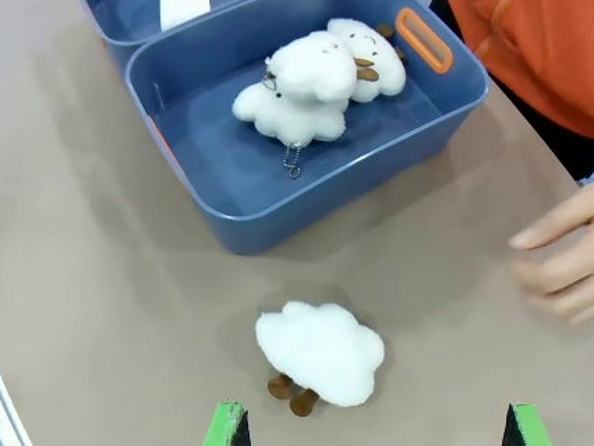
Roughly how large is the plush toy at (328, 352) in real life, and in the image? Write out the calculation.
Real size ≈ 8.9 cm
Endpoints: (272, 364), (382, 341)
Apparent size = √((382 − 272)² + (364 − 341)²) = 112 px
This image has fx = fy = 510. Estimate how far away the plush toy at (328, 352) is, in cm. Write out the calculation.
Depth = focal length × real size / apparent size = 510 × 8.9 / 112 = 40.5 cm
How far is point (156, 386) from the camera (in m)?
0.393
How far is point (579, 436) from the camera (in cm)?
44.0
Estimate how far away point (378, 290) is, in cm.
44.7
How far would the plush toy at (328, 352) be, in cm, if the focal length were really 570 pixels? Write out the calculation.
Depth = focal length × real size / apparent size = 570 × 8.9 / 112 = 45.3 cm
